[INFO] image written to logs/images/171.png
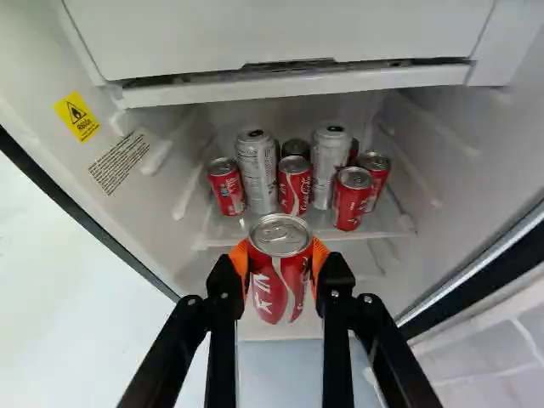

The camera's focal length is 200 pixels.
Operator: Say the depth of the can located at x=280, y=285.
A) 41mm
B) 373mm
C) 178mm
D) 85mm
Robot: C
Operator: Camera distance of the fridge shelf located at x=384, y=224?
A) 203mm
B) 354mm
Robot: B
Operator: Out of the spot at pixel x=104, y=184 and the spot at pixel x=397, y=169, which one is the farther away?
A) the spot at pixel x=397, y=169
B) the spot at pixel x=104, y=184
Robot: A
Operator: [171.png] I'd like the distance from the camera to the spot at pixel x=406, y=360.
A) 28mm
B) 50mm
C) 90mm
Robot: C
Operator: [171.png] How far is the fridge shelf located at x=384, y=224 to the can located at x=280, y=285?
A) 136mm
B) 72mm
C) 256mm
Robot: C
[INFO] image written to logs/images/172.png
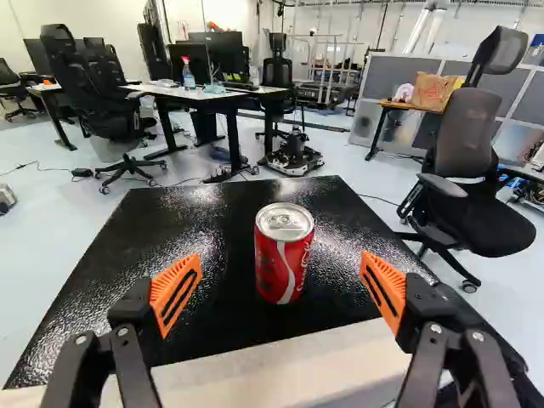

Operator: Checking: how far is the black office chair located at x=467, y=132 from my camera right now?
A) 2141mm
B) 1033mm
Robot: B
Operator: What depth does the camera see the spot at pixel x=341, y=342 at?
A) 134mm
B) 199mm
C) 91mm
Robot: B
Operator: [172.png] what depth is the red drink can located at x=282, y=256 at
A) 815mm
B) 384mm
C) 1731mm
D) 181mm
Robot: D
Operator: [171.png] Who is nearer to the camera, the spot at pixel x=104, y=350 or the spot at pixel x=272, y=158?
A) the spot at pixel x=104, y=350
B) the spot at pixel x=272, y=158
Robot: B
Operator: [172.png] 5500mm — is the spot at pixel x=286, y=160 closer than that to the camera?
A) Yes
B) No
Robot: A
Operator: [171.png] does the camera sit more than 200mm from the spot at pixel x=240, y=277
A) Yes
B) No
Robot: B
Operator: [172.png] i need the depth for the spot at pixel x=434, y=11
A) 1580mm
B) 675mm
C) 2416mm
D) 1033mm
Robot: C
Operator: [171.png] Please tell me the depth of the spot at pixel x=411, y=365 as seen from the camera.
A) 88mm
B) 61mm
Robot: A
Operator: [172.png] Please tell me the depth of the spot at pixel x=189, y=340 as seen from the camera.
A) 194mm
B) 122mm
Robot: A
